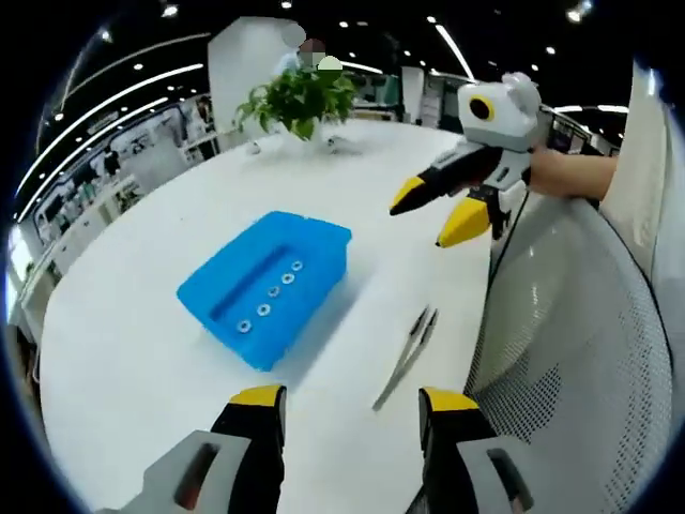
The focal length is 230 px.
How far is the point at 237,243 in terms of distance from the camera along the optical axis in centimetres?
23.5

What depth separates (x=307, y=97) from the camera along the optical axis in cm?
47.2

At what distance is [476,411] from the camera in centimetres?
7.5

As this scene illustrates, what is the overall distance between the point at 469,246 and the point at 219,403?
0.375 metres

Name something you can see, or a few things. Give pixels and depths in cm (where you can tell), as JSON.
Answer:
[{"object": "grey mesh chair", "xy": [583, 365]}, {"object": "container", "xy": [269, 281], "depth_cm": 25.9}]

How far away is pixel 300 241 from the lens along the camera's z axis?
0.940 ft

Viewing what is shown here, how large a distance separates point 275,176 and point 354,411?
55.6 cm

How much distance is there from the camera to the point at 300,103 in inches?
19.10

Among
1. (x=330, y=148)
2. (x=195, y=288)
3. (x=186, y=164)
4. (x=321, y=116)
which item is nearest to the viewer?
(x=195, y=288)

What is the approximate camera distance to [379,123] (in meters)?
1.289

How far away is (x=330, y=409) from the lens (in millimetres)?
164

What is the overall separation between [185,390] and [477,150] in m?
0.383

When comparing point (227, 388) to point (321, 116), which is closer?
point (227, 388)

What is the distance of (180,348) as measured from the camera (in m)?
0.190

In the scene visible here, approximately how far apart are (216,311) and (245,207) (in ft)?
0.869

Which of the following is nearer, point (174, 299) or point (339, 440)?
point (339, 440)

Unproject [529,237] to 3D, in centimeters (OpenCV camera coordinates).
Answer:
(25.1, -6.1, 25.4)

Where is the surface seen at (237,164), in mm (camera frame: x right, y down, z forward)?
(-430, -415, 656)
